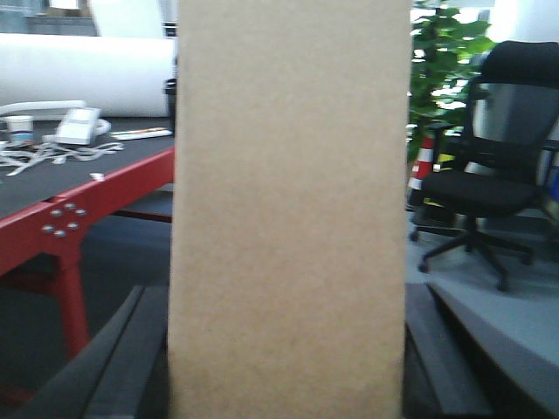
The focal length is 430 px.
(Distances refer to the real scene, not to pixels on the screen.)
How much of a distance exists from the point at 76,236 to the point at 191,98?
3.167 feet

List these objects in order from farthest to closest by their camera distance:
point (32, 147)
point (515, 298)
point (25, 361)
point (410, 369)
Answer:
point (515, 298), point (25, 361), point (32, 147), point (410, 369)

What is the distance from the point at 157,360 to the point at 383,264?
0.155ft

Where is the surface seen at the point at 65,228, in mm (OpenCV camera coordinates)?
(-450, 69, 926)

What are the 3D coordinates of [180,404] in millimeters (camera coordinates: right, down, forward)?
(-19, 41, 86)

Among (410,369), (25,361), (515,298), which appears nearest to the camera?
(410,369)

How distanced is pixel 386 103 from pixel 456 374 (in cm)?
5.3

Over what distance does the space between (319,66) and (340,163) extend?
20mm

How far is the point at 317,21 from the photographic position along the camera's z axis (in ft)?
0.283

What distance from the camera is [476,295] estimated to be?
7.601 feet

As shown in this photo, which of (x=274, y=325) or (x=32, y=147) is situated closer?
(x=274, y=325)

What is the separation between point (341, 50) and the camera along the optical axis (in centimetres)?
8.6

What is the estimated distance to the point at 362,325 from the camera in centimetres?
8.7

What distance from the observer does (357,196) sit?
3.39 inches

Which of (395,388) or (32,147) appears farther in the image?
(32,147)

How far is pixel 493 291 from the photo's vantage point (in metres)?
2.373

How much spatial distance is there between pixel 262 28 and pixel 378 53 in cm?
2.4

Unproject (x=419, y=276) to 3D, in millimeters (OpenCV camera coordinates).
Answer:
(801, 456, 2451)

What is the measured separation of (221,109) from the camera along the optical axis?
0.281 ft

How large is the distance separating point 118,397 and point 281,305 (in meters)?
0.033

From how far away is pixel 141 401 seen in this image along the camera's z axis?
0.070m

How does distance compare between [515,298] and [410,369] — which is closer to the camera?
[410,369]

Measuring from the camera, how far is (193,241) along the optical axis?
0.085 metres
